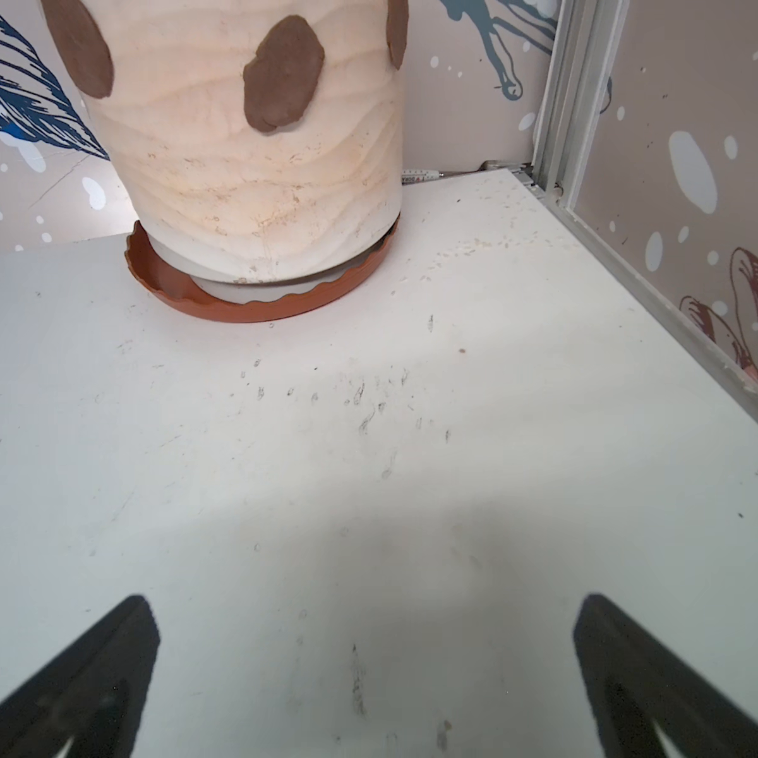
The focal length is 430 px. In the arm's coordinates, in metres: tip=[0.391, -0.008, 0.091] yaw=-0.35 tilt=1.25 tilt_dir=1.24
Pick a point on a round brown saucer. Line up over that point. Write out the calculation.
Round brown saucer: at (253, 314)
Going straight down, the gripper lands at: (374, 698)
Offset right in the image ≈ -0.082 m
Offset up in the image ≈ 0.200 m
Image right, in the arm's axes = (cos(yaw), sin(yaw)) = (cos(-0.35), sin(-0.35)) = (0.939, -0.343)
Image up, in the arm's axes = (-sin(yaw), cos(yaw)) = (0.343, 0.939)
Move = offset right × image right + offset up × image up = -0.082 × (0.939, -0.343) + 0.200 × (0.343, 0.939) = (-0.008, 0.216) m
New position = tip + move = (0.391, -0.008) + (-0.008, 0.216) = (0.383, 0.208) m
Length of the move = √((-0.008)² + 0.216²) = 0.216 m
Lined up already (within 0.02 m)? 0.216 ≥ 0.02, so no
